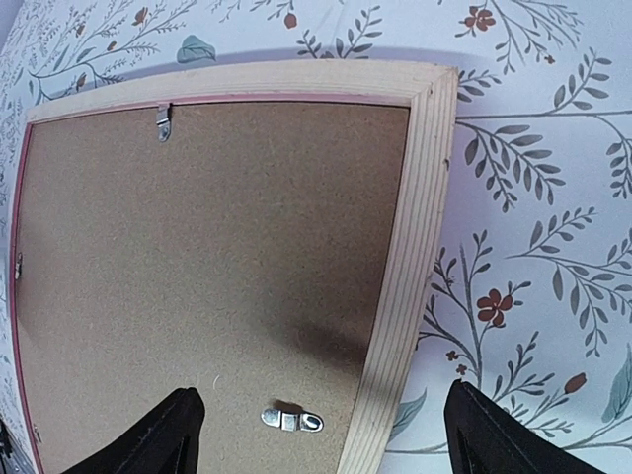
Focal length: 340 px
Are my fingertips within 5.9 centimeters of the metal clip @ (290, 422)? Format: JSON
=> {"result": true}
